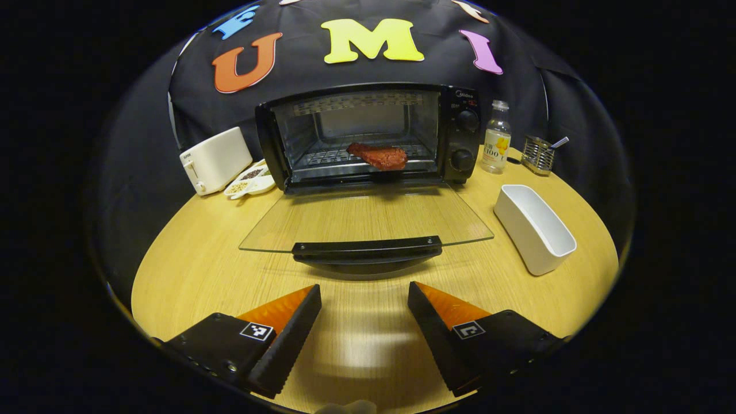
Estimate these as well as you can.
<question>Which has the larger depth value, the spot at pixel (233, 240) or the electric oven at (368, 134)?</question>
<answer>The electric oven at (368, 134)</answer>
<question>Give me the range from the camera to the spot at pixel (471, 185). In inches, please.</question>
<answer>Approximately 11.3 in</answer>
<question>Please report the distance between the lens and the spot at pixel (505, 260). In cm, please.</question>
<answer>Approximately 16.0 cm</answer>
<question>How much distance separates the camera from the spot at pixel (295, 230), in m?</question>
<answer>Approximately 0.232 m</answer>
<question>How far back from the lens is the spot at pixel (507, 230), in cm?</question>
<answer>Approximately 18.8 cm</answer>
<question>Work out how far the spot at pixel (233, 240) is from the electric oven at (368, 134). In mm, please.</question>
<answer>Approximately 382 mm</answer>
